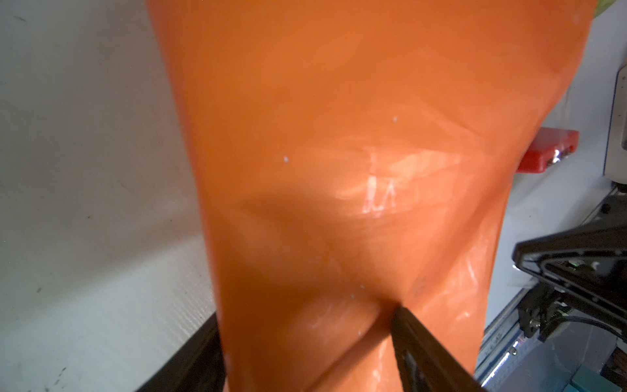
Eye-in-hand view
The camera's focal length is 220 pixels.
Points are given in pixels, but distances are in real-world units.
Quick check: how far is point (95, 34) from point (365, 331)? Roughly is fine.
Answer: 162 mm
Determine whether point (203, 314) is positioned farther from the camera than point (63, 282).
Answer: yes
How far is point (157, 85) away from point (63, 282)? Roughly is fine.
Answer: 100 mm
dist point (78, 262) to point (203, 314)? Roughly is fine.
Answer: 67 mm
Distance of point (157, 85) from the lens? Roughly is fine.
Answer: 104 mm
